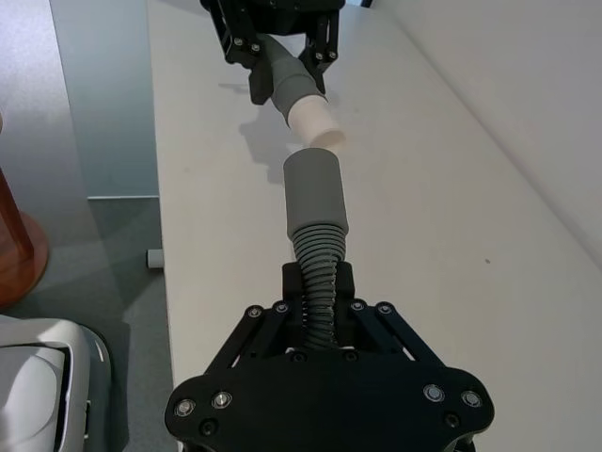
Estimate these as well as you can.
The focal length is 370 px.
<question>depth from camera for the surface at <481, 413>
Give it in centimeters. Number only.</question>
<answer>9.5</answer>
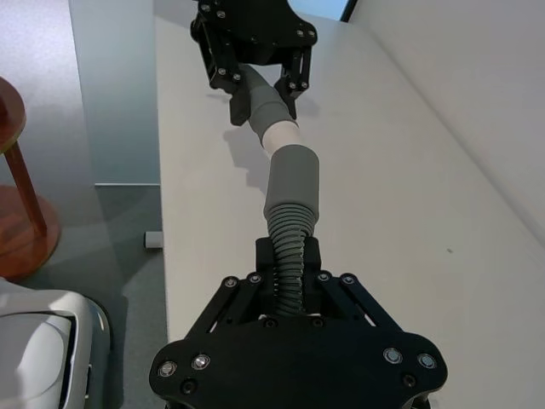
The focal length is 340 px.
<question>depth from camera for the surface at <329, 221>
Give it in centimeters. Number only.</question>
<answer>39.4</answer>
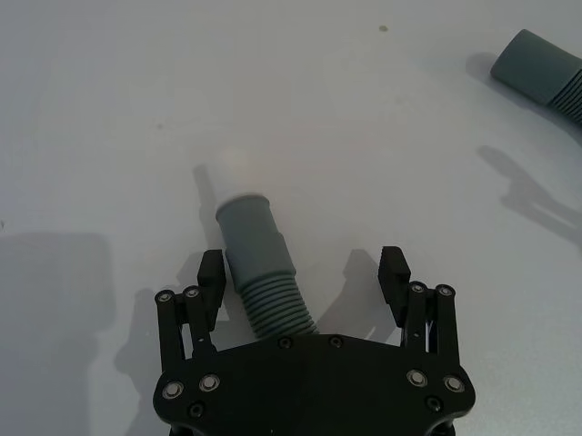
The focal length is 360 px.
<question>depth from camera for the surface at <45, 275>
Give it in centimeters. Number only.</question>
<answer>14.9</answer>
